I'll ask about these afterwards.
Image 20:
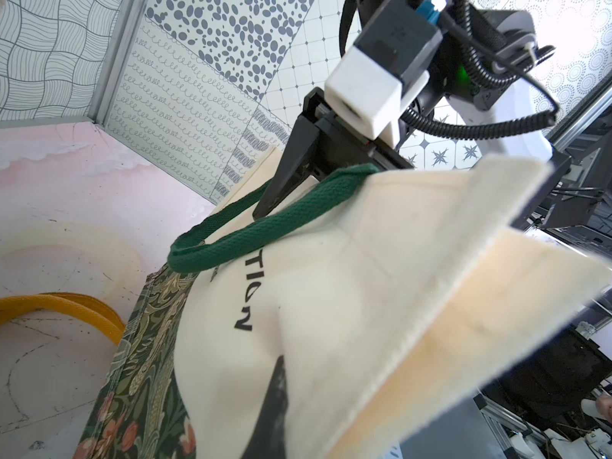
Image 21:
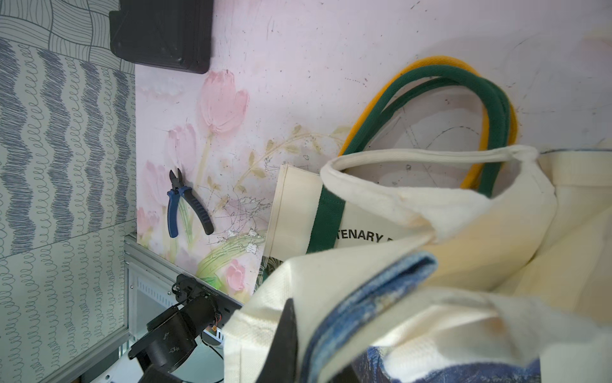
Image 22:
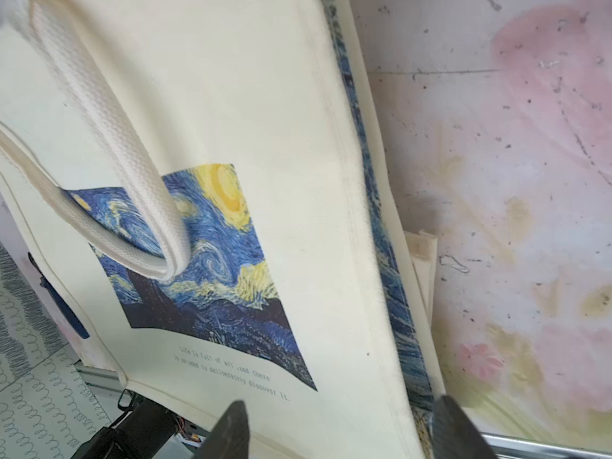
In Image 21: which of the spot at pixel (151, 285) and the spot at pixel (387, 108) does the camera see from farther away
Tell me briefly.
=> That's the spot at pixel (151, 285).
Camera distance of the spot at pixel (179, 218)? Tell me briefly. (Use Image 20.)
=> 0.540 metres from the camera.
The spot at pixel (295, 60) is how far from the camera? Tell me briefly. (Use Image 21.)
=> About 0.334 metres from the camera.
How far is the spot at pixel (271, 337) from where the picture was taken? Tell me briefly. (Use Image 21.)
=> The spot at pixel (271, 337) sits about 0.107 metres away.
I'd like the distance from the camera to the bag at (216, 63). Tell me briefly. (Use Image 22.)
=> The camera is 0.145 metres from the bag at (216, 63).
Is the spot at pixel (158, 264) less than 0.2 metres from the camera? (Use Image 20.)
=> No.
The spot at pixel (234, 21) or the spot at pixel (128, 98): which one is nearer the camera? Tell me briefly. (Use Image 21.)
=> The spot at pixel (234, 21) is closer.
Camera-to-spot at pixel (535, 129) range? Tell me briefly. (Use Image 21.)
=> That's 0.244 metres.
